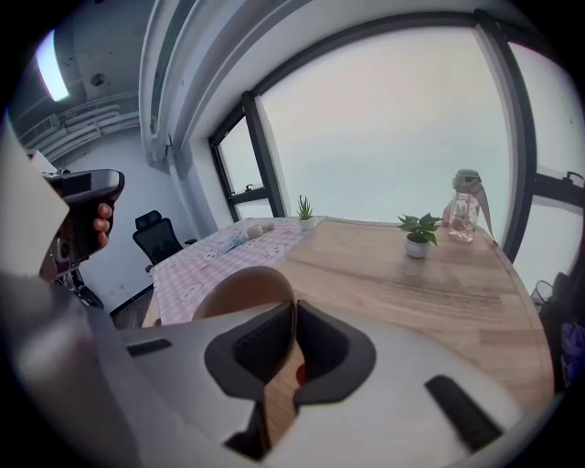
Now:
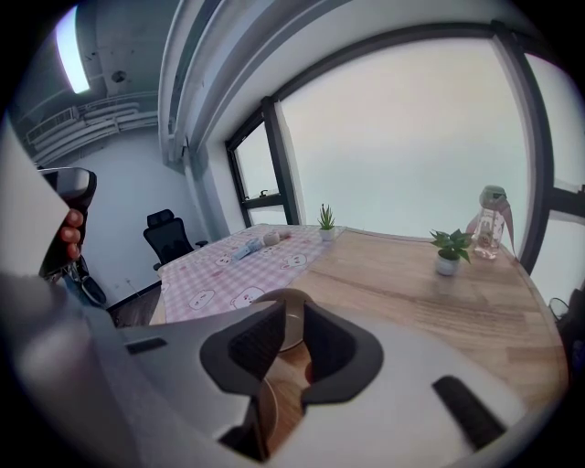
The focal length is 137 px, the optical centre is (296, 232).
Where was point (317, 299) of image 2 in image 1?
[293, 285]
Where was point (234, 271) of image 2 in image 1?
[219, 264]
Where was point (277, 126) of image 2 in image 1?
[258, 120]
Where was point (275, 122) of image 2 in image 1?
[256, 117]
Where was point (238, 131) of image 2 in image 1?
[220, 126]
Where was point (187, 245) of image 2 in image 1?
[177, 244]
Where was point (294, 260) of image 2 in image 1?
[274, 249]
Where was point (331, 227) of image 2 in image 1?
[309, 217]
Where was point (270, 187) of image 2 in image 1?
[254, 182]
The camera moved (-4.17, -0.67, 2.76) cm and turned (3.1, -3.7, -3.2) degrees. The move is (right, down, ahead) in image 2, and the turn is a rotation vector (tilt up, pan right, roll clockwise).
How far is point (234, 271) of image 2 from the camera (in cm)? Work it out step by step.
Same point in image 1: (219, 264)
Lens distortion: too large to triangulate
Depth by eye ~ 44.4 cm
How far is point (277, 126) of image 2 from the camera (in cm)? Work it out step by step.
Same point in image 1: (258, 120)
Lens distortion: too large to triangulate
Depth by eye ~ 97.6 cm
